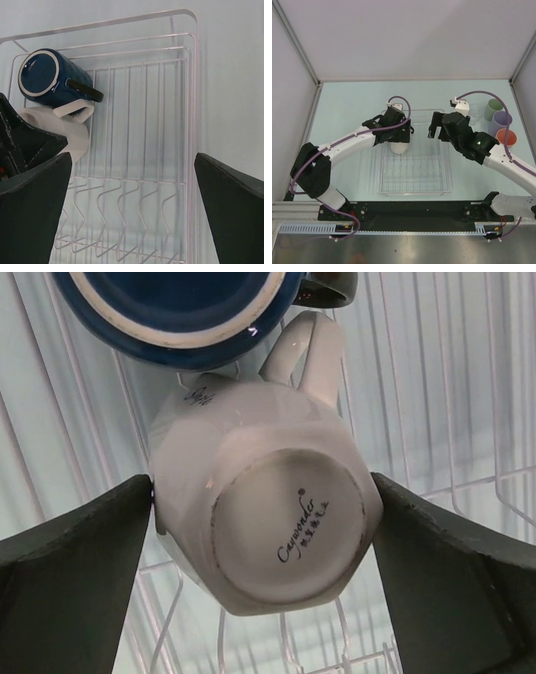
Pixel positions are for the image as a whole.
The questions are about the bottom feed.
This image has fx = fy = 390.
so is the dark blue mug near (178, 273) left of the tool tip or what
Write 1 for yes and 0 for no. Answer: 1
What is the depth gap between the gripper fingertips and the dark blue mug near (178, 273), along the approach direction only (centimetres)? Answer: 3.4
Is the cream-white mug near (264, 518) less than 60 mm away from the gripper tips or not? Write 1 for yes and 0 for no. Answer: 1
